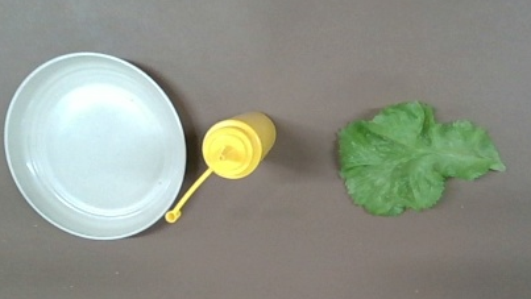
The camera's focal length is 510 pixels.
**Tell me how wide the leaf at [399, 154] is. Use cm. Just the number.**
14.7

